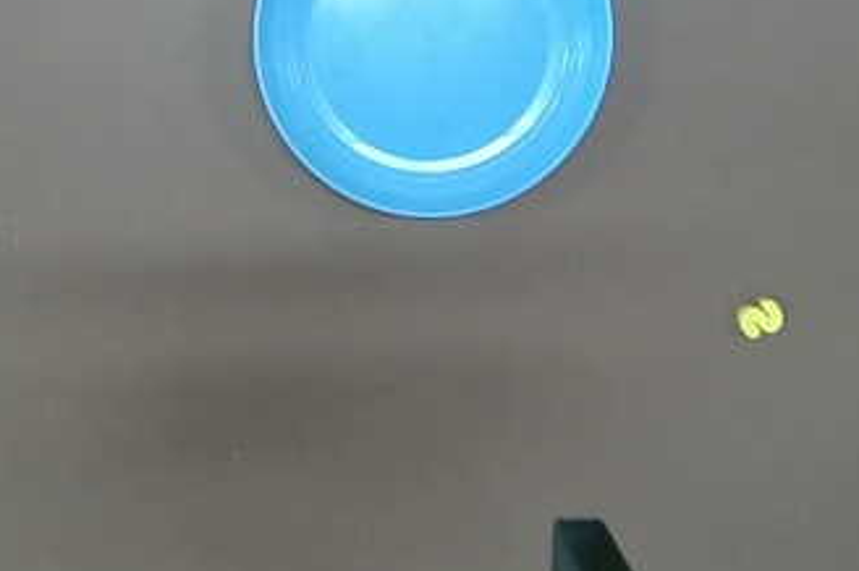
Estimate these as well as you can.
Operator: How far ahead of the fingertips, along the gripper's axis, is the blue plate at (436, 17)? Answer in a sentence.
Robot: Projected onto the approach axis, the distance from the fingertips to the blue plate at (436, 17) comes to 16.5 inches.
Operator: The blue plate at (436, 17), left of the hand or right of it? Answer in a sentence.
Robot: To center on the blue plate at (436, 17), the arm must translate right.
